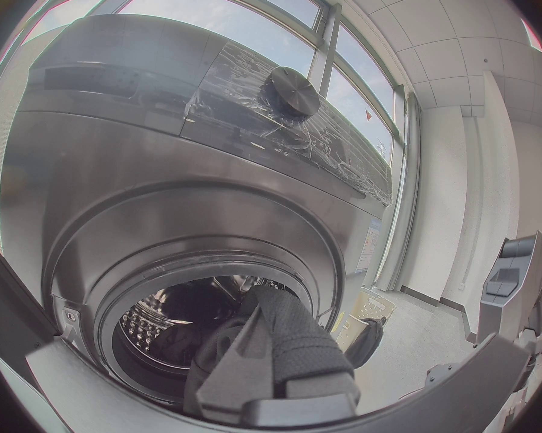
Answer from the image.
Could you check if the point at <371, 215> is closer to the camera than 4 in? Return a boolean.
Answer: false
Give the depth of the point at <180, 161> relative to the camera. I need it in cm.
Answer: ~11 cm
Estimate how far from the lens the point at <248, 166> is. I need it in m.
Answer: ~0.13 m
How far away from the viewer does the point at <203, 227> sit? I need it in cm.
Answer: ~13 cm
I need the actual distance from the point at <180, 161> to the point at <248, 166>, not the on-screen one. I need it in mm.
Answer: ~56 mm
